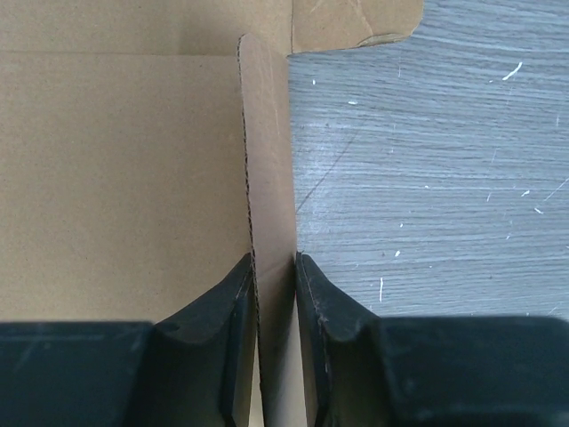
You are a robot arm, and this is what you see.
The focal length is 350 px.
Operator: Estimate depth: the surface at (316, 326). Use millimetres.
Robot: 77
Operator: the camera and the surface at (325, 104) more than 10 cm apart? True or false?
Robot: true
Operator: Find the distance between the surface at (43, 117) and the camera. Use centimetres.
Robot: 14.4
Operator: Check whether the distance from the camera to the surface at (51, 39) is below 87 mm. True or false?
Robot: false
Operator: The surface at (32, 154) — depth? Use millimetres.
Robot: 148
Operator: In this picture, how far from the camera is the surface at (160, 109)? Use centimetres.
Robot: 15.4
